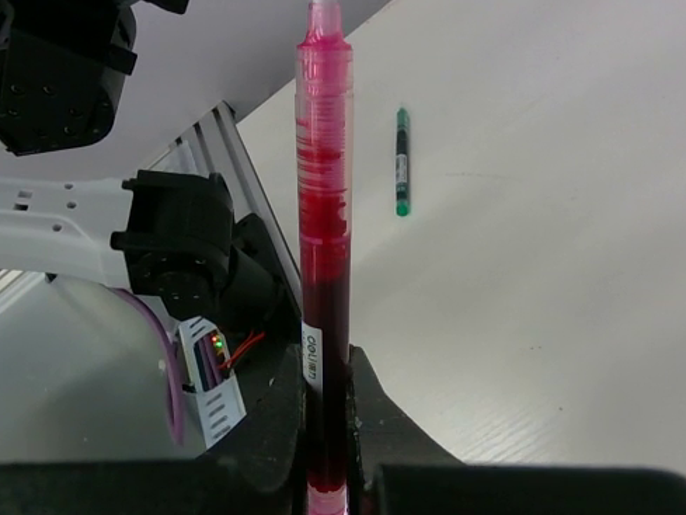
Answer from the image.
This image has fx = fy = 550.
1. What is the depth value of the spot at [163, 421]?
I'd estimate 47.4 centimeters.
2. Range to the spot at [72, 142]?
About 26.0 centimeters from the camera.
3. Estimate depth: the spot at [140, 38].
Approximately 59.3 centimeters.
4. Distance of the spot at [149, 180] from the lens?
Roughly 37.4 centimeters from the viewpoint.
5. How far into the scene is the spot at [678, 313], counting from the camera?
Close to 31.6 centimeters.
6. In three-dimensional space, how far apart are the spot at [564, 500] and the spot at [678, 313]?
Close to 33.6 centimeters.
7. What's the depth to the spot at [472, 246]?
It's about 40.5 centimeters away.
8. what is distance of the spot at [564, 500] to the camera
Looks like 3.3 centimeters.
